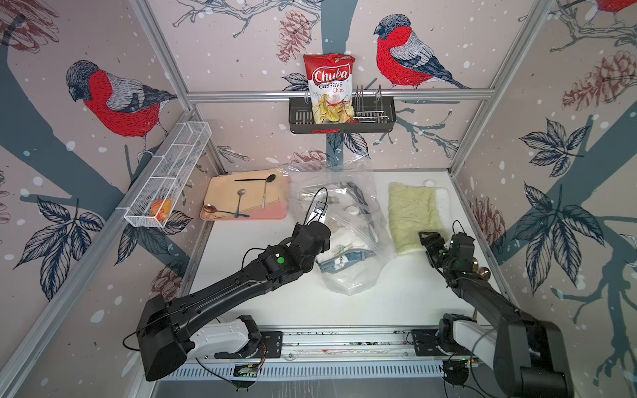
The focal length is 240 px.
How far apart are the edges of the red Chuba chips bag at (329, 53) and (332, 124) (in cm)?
23.8
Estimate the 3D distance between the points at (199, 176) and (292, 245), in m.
0.77
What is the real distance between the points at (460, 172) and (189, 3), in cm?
130.9
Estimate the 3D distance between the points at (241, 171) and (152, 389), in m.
0.88
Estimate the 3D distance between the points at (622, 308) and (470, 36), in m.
0.87
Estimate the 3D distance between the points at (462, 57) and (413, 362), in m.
1.03
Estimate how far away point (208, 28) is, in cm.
79.2
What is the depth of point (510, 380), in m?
0.41
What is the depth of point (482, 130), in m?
1.05
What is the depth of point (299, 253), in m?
0.55
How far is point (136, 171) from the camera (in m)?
0.73
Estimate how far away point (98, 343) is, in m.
0.59
